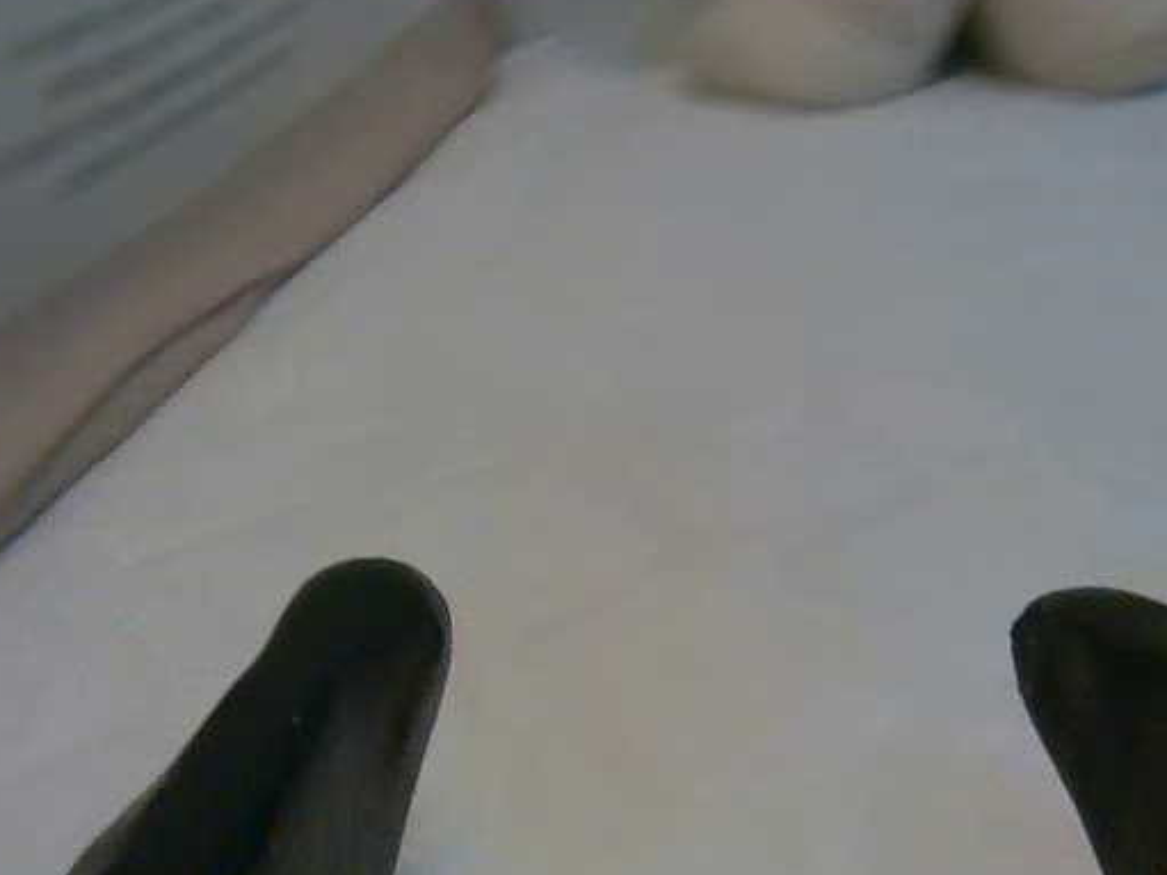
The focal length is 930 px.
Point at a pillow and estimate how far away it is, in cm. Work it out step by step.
Pixel: (791, 44)
Edges: (690, 46), (946, 46)
Apparent size = 946 - 690 = 256 px
True size ~ 23.9 cm
Distance = focal length * true size / apparent size = 930 * 23.9 / 256 = 86.8 cm
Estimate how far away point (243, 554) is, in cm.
39.9
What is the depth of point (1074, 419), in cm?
44.8
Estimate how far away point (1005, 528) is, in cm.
38.8
